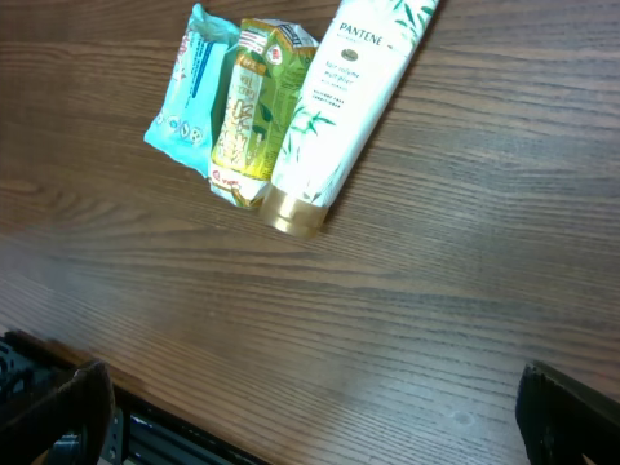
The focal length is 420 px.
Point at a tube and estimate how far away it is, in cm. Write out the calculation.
Location: (377, 27)
Edges: (303, 87), (374, 123)
Span in pixels = sqrt((374 - 303)^2 + (123 - 87)^2) = 80 px
Real span: about 5.7 cm
Depth = focal length * real span / span in pixels = 420 * 5.7 / 80 = 29.9 cm
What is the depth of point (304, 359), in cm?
35.7
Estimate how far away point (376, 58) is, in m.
0.279
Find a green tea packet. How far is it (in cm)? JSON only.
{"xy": [278, 47], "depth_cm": 29.7}
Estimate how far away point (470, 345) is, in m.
0.297
